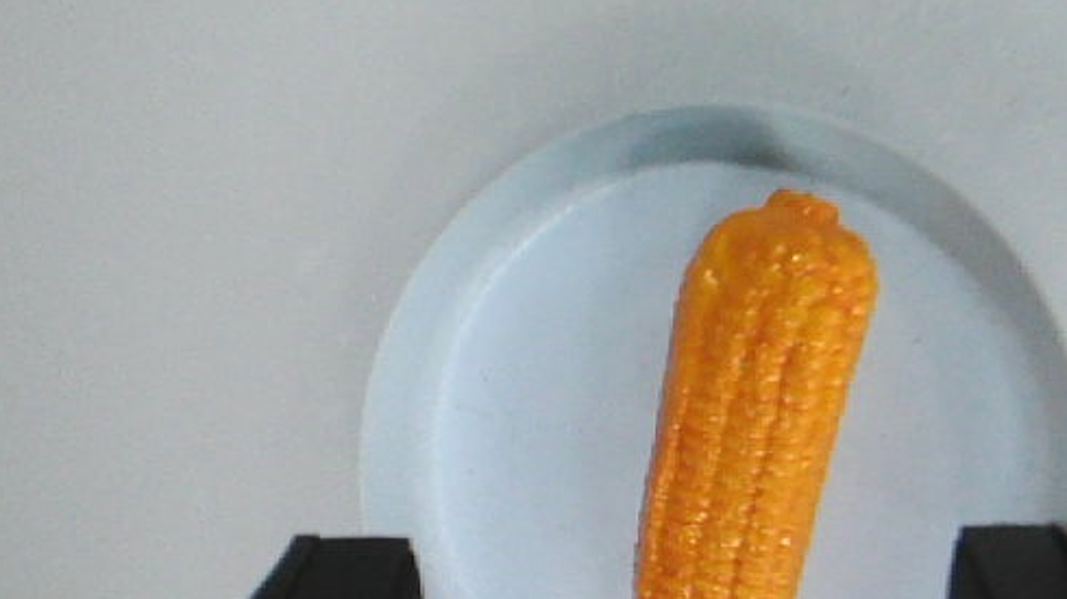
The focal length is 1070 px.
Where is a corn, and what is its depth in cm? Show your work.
Position in the image: (754, 456)
Edge pixels: (653, 450), (822, 494)
Apparent size = sqrt((822 - 653)^2 + (494 - 450)^2) = 175 px
Real size ≈ 4.1 cm
Depth = focal length * real size / apparent size = 1070 * 4.1 / 175 = 25.1 cm
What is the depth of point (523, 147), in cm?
29.9
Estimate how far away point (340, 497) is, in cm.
31.0
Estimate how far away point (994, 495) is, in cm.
27.7
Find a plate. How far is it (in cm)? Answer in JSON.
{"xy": [519, 414], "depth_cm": 29.8}
